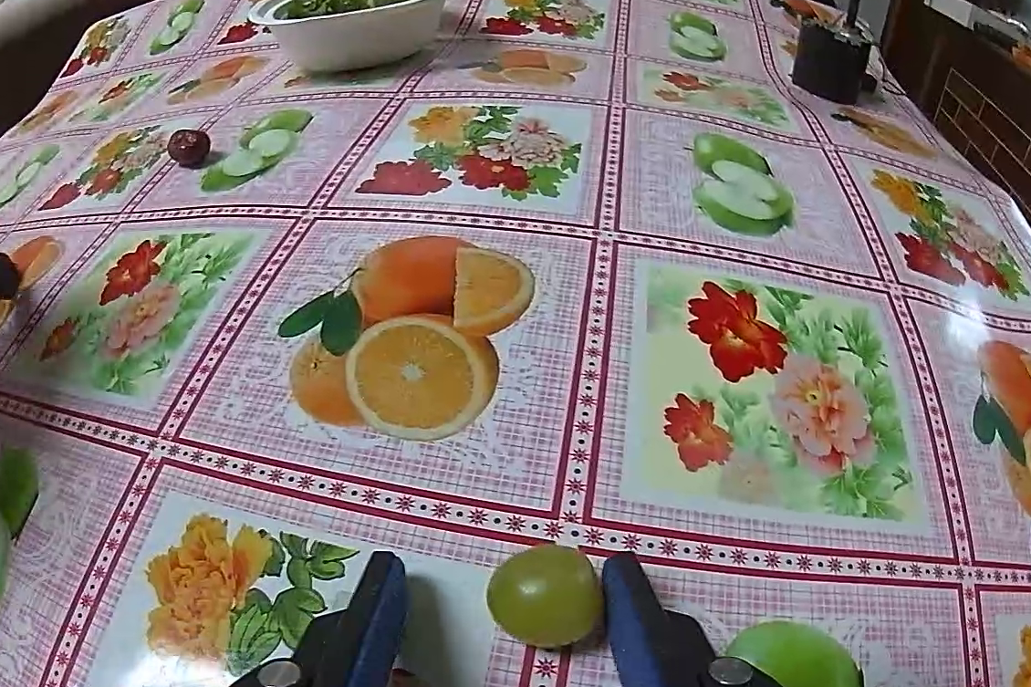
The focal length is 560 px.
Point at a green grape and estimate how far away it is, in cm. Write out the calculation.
Location: (543, 596)
Opposite edges: (490, 614), (600, 583)
Size in pixels = √((600 - 490)² + (614 - 583)²) = 114 px
Physical size ≈ 2.4 cm
Distance from the camera = focal length × physical size / size in pixels = 560 × 2.4 / 114 = 11.8 cm
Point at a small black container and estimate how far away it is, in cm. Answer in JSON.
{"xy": [833, 60], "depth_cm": 29.2}
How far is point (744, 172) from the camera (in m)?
0.235
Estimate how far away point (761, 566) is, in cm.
12.8
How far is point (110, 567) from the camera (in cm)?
12.7
